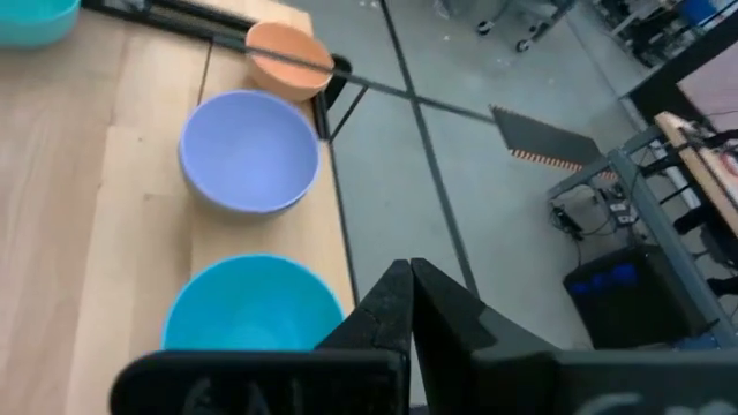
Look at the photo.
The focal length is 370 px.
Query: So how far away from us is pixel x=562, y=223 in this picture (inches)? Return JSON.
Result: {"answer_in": 98.1}
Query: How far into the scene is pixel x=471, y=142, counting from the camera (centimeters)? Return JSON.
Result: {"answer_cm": 247.1}
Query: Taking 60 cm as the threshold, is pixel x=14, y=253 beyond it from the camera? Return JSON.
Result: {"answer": false}
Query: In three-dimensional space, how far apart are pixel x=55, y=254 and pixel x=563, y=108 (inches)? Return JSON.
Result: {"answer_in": 153.5}
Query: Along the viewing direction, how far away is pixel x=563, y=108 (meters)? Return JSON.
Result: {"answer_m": 3.494}
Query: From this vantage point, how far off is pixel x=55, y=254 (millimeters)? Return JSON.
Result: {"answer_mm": 396}
